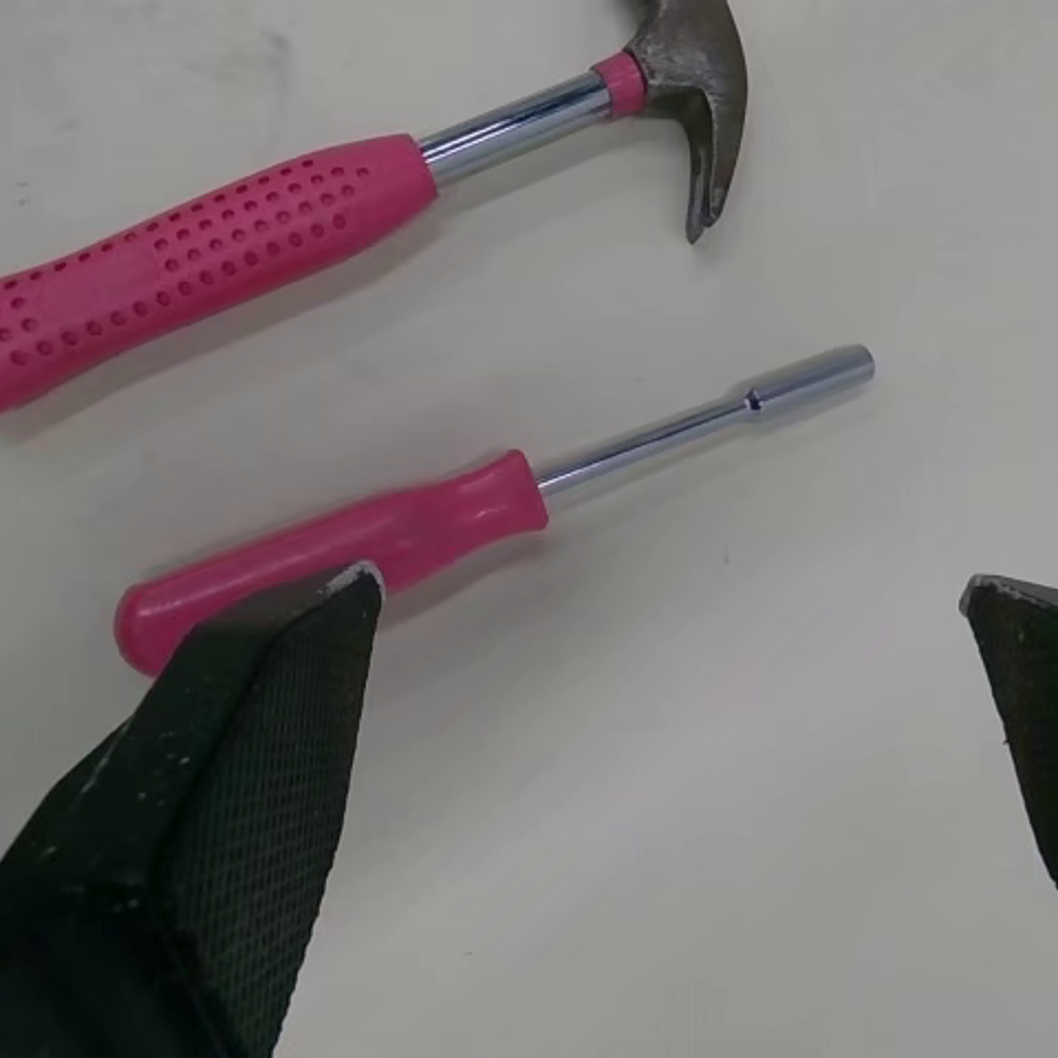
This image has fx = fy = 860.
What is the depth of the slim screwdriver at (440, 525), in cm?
18.5
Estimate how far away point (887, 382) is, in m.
0.209
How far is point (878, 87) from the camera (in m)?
0.208
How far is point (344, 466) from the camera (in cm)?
18.3
